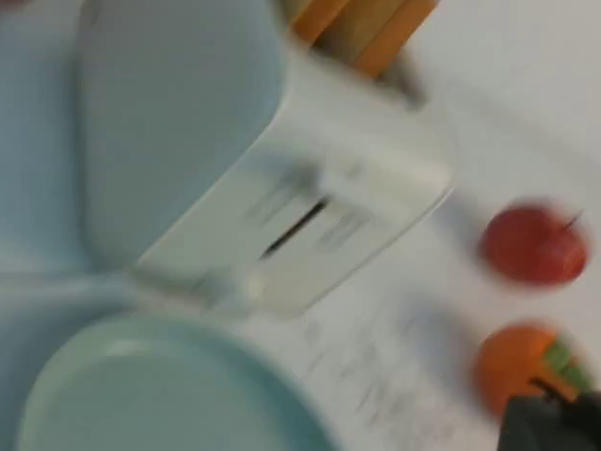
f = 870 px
Prompt: From the camera, how far is the spot at pixel <338, 351>? A rough figure will do.
Response: 519 mm

Prompt: Calculate the distance from the spot at pixel <390, 430> to the spot at pixel <338, 351>. A rough figure will do.
Response: 53 mm

Prompt: How far back from the lens is the spot at pixel <40, 27>? A rough figure will do.
Response: 509 mm

Prompt: If I drew a straight line from the spot at pixel <47, 43> to the spot at pixel <479, 404>, how long would it be? A rough figure will do.
Response: 362 mm

Prompt: Depth to the spot at pixel <47, 43>, please. A rough figure will do.
Response: 506 mm

Prompt: Which of the spot at pixel <547, 144> or the spot at pixel <16, 27> is the shorter distance from the camera?
Response: the spot at pixel <16, 27>

